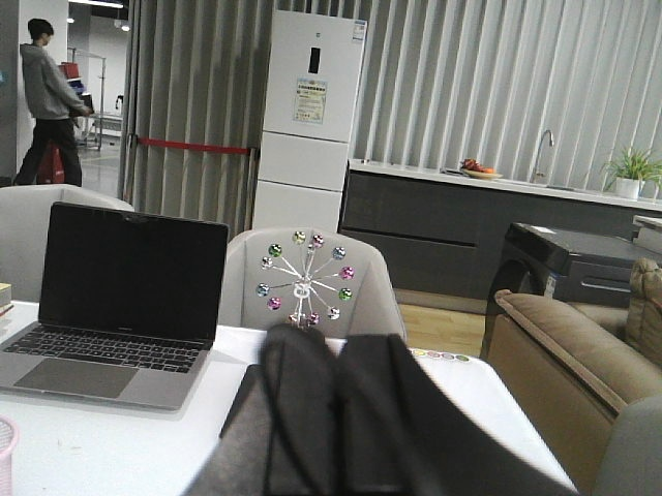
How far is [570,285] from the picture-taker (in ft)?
5.932

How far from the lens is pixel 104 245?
0.870m

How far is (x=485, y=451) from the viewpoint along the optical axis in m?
0.076

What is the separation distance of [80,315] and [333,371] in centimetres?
88.6

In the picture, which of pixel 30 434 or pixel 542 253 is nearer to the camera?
pixel 30 434

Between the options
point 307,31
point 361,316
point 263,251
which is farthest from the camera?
point 307,31

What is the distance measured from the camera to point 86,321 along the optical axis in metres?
0.875

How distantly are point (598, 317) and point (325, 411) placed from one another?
180.6 cm

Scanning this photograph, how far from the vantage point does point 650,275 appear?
4.953 feet

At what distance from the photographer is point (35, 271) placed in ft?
4.067

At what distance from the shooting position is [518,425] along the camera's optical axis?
76.6cm

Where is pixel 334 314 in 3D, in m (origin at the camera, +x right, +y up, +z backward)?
(0.012, -0.135, -0.871)

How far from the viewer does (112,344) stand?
32.37 inches

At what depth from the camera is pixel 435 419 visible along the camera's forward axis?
0.277 ft

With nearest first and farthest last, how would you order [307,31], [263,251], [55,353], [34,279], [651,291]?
[55,353]
[263,251]
[34,279]
[651,291]
[307,31]

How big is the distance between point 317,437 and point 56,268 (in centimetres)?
91.0

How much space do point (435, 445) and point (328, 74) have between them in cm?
337.1

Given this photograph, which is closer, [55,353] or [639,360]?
[55,353]

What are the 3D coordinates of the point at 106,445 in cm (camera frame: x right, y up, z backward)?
(-25.9, -24.5, -59.9)

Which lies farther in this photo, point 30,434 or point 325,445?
point 30,434

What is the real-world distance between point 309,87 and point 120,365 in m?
2.796

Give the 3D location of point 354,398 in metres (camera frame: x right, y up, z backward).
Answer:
(0.005, -0.030, -0.095)

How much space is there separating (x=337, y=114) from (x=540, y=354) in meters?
2.237
